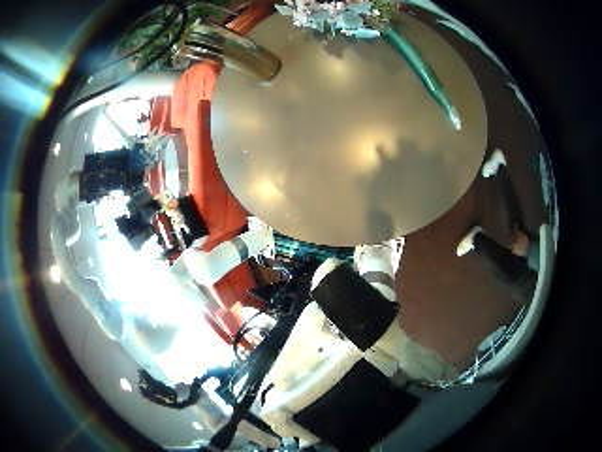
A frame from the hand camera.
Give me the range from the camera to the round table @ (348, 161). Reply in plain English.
About 283 mm.
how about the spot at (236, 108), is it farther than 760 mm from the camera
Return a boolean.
false
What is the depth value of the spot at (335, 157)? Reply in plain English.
Somewhere near 295 mm.
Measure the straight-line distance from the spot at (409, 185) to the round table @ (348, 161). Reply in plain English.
That's roughly 137 mm.
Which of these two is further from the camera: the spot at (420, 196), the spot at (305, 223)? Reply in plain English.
The spot at (305, 223) sits farther back.
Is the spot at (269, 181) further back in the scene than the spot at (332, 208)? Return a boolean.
true
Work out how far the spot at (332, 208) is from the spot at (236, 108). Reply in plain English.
I get 470 mm.
